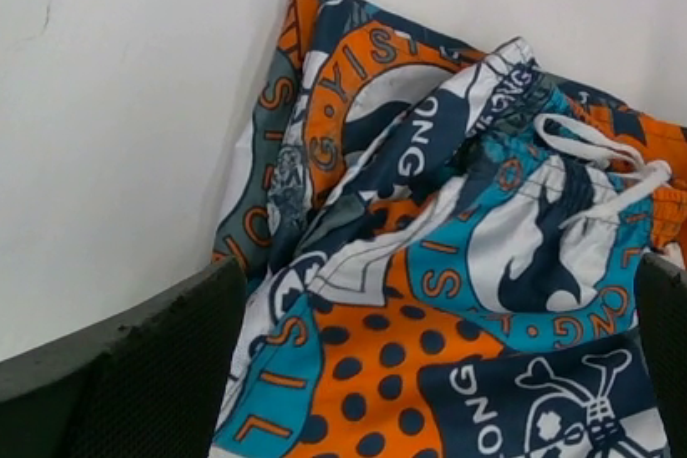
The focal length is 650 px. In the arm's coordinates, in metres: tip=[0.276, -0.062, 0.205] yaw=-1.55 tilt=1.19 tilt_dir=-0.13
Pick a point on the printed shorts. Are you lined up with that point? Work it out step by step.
Printed shorts: pixel (445, 208)
Spot straight below the gripper: (309, 337)
Offset right in the image ≈ 0.064 m
Offset up in the image ≈ 0.066 m
Image right, in the arm's axes = (cos(yaw), sin(yaw)) = (cos(-1.55), sin(-1.55)) = (0.021, -1.000)
Image up, in the arm's axes = (-sin(yaw), cos(yaw)) = (1.000, 0.021)
Move = offset right · image right + offset up · image up = 0.064 · (0.021, -1.000) + 0.066 · (1.000, 0.021) = (0.067, -0.063) m
Goal = tip + move = (0.276, -0.062) + (0.067, -0.063) = (0.343, -0.125) m
Distance to move = √(0.067² + (-0.063)²) = 0.092 m
Lined up (within 0.02 m)? 0.092 ≥ 0.02, so no
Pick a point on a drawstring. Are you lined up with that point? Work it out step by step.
Drawstring: pixel (597, 149)
Spot straight below the gripper: (309, 337)
Offset right in the image ≈ 0.163 m
Offset up in the image ≈ 0.113 m
Image right, in the arm's axes = (cos(yaw), sin(yaw)) = (cos(-1.55), sin(-1.55)) = (0.021, -1.000)
Image up, in the arm's axes = (-sin(yaw), cos(yaw)) = (1.000, 0.021)
Move = offset right · image right + offset up · image up = 0.163 · (0.021, -1.000) + 0.113 · (1.000, 0.021) = (0.116, -0.161) m
Goal = tip + move = (0.276, -0.062) + (0.116, -0.161) = (0.392, -0.223) m
Distance to move = √(0.116² + (-0.161)²) = 0.198 m
Lined up (within 0.02 m)? 0.198 ≥ 0.02, so no
